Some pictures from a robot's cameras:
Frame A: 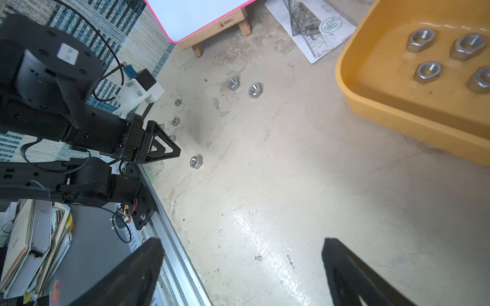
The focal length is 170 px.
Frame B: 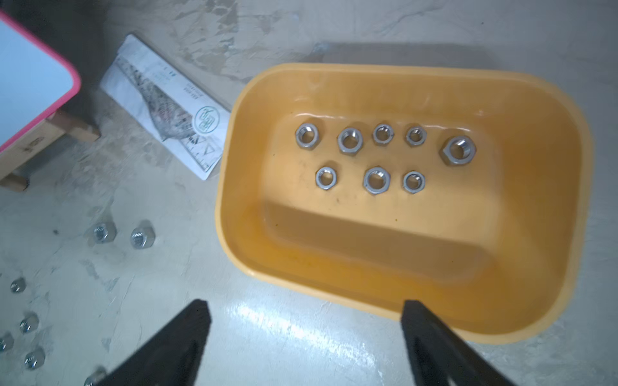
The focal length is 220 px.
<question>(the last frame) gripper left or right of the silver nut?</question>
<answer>left</answer>
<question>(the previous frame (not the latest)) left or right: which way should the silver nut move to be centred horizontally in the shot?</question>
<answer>left</answer>
